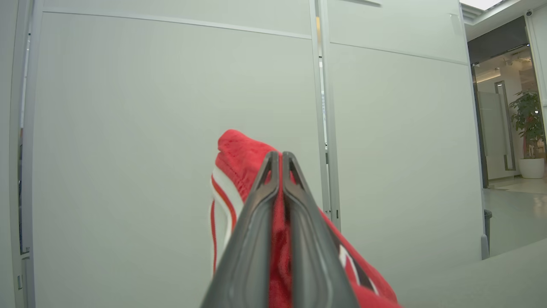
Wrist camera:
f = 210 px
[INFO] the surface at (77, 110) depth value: 616 mm.
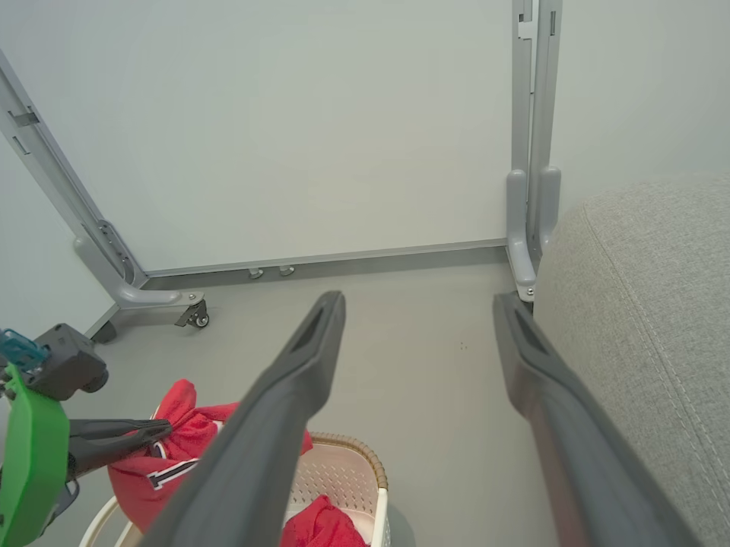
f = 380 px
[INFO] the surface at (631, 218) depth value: 329 mm.
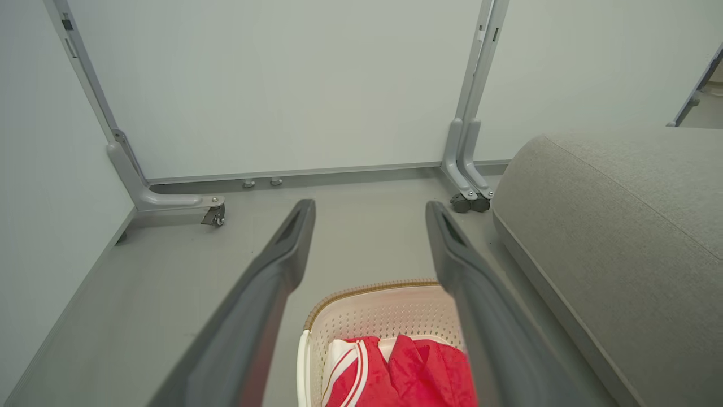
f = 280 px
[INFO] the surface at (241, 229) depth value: 763 mm.
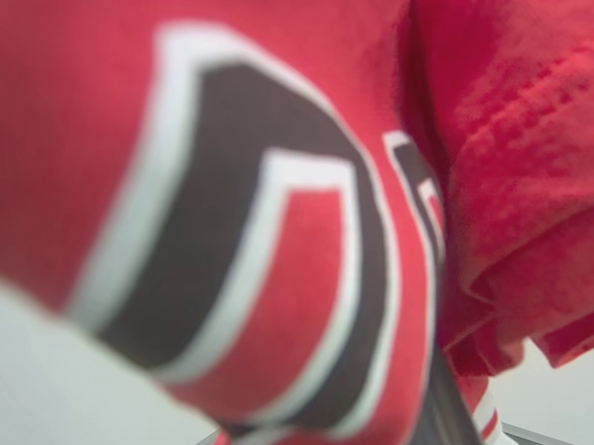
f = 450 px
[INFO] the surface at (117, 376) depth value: 744 mm.
